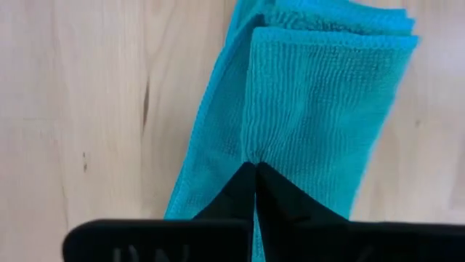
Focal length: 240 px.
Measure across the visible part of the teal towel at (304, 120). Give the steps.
Real span ≈ 9.7 cm
Edge pixels: (208, 86), (372, 145)
Span in the image = √((372 - 208)² + (145 - 86)²) = 174 px
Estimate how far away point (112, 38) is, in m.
0.127
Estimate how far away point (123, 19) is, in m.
0.125
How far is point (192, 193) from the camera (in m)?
0.133
